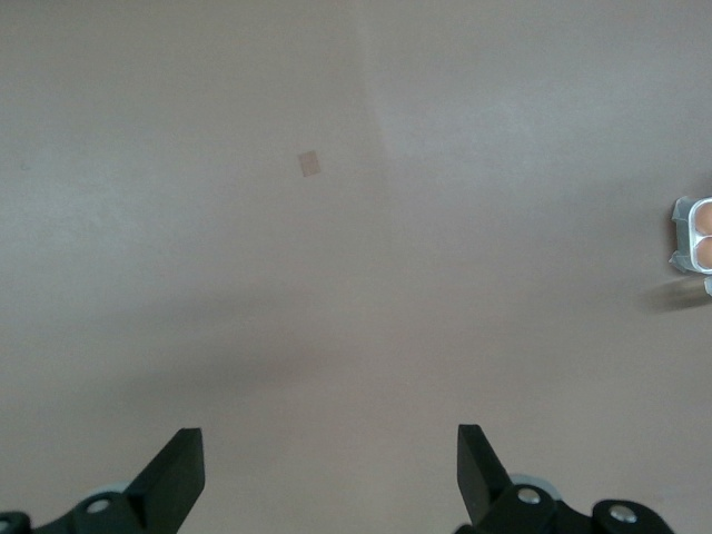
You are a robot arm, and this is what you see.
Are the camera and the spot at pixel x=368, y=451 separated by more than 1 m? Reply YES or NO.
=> NO
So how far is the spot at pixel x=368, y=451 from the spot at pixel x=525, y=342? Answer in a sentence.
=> The distance of the spot at pixel x=368, y=451 from the spot at pixel x=525, y=342 is about 0.272 m.
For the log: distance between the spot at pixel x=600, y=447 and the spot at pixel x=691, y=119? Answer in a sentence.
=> The spot at pixel x=600, y=447 and the spot at pixel x=691, y=119 sit about 0.469 m from each other.
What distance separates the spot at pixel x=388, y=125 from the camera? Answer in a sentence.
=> In camera coordinates, the spot at pixel x=388, y=125 has a depth of 0.556 m.
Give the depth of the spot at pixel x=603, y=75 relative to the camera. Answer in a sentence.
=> In this image, the depth of the spot at pixel x=603, y=75 is roughly 0.551 m.
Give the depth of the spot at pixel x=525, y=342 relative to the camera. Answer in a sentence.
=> In camera coordinates, the spot at pixel x=525, y=342 has a depth of 0.600 m.
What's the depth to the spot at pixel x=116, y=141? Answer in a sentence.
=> The distance between the lens and the spot at pixel x=116, y=141 is 0.553 m.
